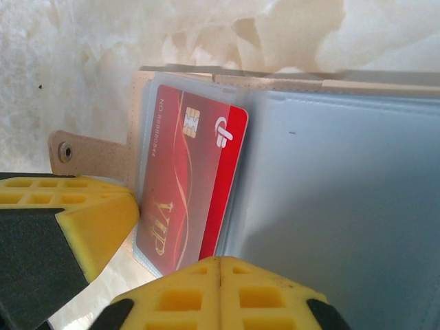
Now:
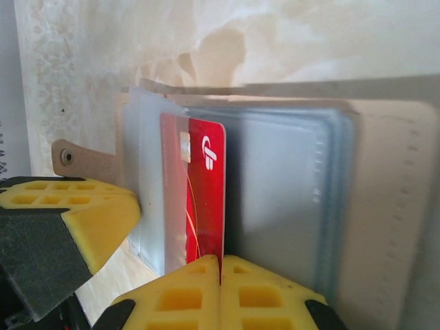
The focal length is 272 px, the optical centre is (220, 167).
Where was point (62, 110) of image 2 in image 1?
[39, 86]
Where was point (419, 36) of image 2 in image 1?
out of view
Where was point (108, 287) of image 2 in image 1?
[91, 292]
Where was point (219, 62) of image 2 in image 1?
[301, 29]
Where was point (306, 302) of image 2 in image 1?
on the gripper
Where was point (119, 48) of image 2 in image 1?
[140, 13]
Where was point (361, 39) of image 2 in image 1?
out of view
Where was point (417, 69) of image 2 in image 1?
out of view
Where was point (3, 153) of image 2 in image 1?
out of view
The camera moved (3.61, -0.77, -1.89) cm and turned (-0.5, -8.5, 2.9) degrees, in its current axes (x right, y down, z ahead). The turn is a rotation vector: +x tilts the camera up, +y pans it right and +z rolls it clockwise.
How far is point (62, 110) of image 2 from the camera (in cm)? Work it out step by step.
In image 1: (39, 86)
Lens distortion: small
Corrected for the turn = (39, 86) rotated by (0.5, 8.5, -2.9) degrees = (89, 98)
Disparity in x = 89 - 62 = 27 px
Pixels from centre = 89 - 220 = -131 px
Depth = (focal length * move right - pixels from centre * move ahead) / disparity = (272 * 3.61 - (-131) * (-1.89)) / 27 = (981.92 - 247.59) / 27 = 734.33 / 27 = 27.2 cm
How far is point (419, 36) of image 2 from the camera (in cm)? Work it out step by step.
In image 1: out of view, so can't triangulate
Depth ≈ 5.5 cm
